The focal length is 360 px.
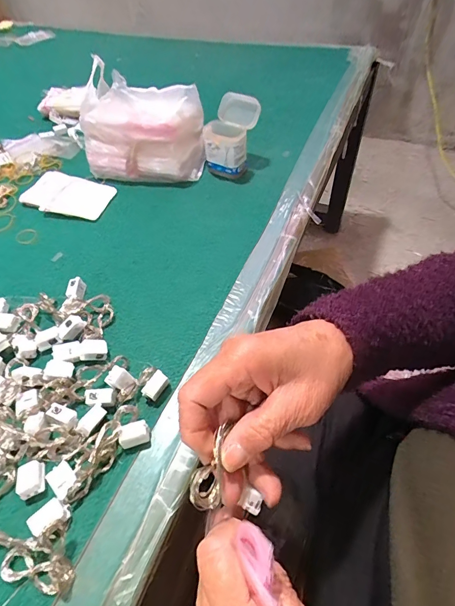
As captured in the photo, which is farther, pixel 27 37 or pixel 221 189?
pixel 27 37

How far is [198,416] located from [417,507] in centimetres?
16.9

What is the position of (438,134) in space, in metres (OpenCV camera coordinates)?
(0.900, -0.721, 1.535)

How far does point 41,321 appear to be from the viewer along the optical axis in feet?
1.425

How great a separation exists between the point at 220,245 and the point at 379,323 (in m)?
0.298

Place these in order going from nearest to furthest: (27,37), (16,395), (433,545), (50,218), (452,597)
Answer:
(452,597) < (433,545) < (16,395) < (50,218) < (27,37)

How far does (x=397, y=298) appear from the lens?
0.864 ft

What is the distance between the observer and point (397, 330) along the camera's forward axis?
0.805 ft

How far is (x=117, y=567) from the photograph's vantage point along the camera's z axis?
11.10 inches

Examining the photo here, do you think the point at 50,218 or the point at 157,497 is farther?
the point at 50,218

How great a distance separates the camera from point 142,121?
537 millimetres

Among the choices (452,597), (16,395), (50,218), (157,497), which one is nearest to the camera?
(452,597)

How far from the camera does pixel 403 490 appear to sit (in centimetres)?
26.3

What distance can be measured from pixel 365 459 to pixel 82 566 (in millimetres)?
266

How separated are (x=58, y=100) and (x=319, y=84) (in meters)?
0.581

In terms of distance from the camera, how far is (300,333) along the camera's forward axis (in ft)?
0.747

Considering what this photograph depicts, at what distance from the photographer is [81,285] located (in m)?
0.451

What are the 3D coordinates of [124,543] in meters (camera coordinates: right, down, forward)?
(-0.083, 0.195, 0.292)

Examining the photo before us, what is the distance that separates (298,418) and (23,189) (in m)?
0.616

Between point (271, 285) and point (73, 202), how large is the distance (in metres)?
0.334

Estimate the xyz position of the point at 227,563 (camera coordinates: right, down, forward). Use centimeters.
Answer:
(0.0, 13.6, 18.8)

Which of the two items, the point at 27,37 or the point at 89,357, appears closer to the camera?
the point at 89,357

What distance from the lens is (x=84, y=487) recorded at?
31.3cm
